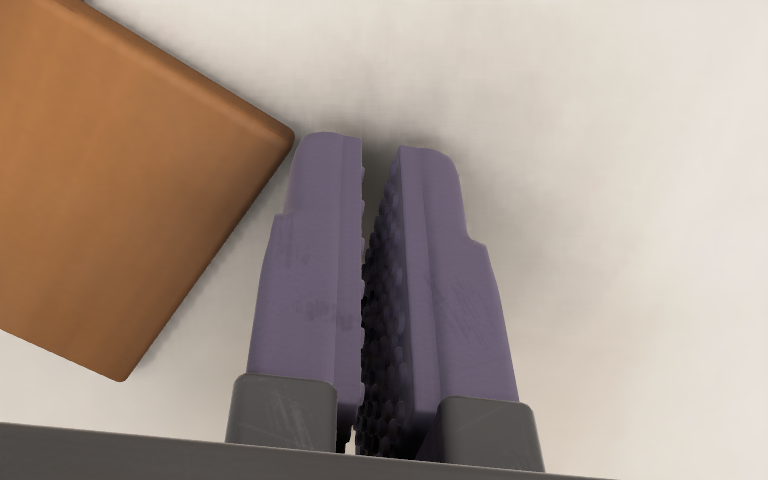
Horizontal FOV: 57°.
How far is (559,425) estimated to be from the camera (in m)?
0.18

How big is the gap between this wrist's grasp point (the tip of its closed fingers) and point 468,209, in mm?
22

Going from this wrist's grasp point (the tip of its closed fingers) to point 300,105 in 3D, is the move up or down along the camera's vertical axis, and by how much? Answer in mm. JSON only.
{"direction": "up", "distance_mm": 20}

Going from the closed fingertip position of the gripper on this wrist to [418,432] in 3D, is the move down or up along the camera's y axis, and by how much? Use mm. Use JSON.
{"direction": "down", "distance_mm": 27}

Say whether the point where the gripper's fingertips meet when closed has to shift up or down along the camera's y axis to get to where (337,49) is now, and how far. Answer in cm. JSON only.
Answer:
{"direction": "up", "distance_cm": 2.8}

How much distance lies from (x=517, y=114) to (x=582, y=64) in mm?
13

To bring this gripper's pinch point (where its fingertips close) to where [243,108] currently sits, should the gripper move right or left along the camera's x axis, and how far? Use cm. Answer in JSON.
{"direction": "left", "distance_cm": 2.0}

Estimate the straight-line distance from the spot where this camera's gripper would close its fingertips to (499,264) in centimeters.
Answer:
3.2

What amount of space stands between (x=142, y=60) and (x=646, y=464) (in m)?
0.15

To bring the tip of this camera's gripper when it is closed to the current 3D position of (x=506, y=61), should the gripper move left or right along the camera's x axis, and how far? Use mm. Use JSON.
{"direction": "right", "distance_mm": 25}

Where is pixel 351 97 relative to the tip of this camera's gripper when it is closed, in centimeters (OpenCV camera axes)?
(-0.1, -2.1, -0.8)

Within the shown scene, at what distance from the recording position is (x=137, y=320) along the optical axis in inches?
6.27

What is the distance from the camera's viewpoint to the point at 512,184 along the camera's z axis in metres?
0.13

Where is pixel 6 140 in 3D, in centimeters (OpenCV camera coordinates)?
(-6.9, -1.8, 13.0)

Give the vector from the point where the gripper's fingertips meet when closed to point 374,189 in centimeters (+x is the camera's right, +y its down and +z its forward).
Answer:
(0.3, -0.6, 0.4)

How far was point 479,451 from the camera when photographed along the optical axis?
77mm

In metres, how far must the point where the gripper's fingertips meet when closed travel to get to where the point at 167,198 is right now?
0.04

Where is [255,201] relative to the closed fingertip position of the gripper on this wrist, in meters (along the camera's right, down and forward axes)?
(-0.021, -0.004, 0.009)

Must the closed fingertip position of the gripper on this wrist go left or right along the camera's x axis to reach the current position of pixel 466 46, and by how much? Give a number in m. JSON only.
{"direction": "right", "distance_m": 0.018}

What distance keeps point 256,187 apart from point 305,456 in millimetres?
73
